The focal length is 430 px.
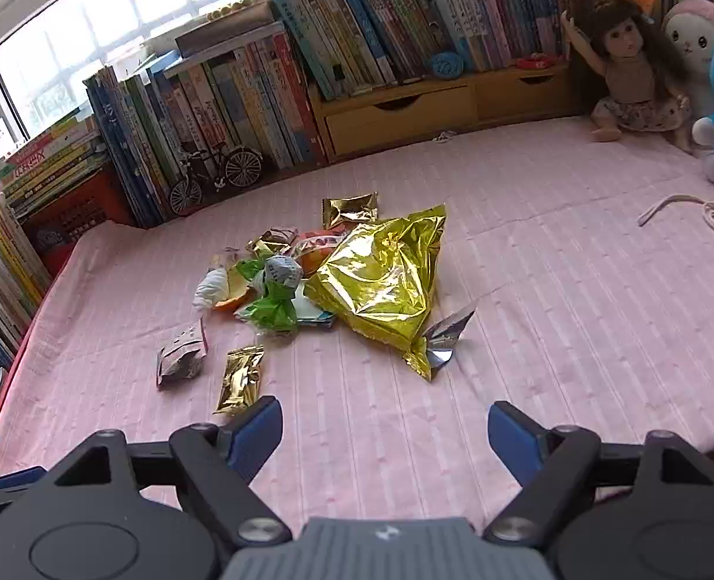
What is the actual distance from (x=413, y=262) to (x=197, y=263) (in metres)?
0.32

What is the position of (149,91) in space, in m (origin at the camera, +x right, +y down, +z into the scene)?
(-0.340, -0.319, 0.593)

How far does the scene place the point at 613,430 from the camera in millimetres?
264

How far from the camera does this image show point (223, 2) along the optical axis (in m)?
0.73

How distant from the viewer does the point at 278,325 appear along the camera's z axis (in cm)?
40.7

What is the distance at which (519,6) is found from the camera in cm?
56.6

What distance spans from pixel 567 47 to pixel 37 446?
3.161ft

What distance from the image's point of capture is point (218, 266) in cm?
50.6

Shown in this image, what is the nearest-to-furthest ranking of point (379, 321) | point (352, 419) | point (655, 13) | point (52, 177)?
point (352, 419), point (379, 321), point (655, 13), point (52, 177)

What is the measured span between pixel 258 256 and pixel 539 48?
57.5cm

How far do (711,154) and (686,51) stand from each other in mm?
195

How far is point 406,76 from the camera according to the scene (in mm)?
669

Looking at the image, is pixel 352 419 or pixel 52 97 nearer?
pixel 352 419

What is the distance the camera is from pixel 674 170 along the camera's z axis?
0.46m

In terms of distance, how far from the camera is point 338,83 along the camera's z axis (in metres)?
0.66

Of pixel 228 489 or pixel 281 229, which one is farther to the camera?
pixel 281 229

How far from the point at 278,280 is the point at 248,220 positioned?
0.24 m

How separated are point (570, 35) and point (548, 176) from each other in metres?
0.24

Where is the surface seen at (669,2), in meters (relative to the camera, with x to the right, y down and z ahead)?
(0.510, -0.495, 0.466)

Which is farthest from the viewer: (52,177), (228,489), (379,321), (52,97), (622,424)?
(52,97)

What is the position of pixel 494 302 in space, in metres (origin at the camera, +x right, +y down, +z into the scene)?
(0.125, 0.011, 0.385)

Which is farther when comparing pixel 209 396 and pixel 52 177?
pixel 52 177

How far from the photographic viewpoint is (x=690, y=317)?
0.31m
